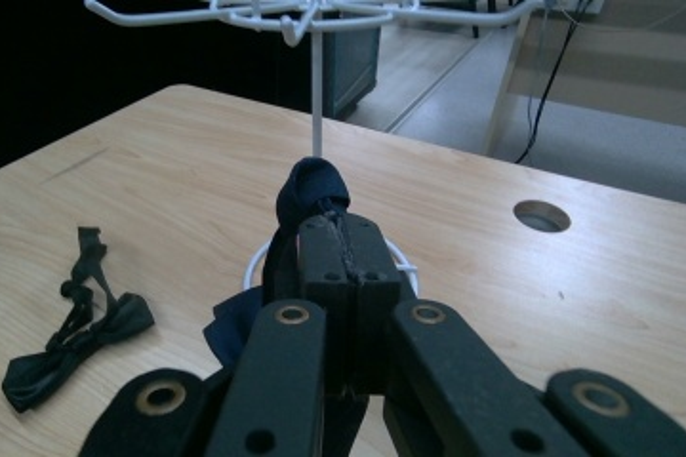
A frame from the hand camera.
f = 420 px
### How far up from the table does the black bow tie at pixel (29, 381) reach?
38 millimeters

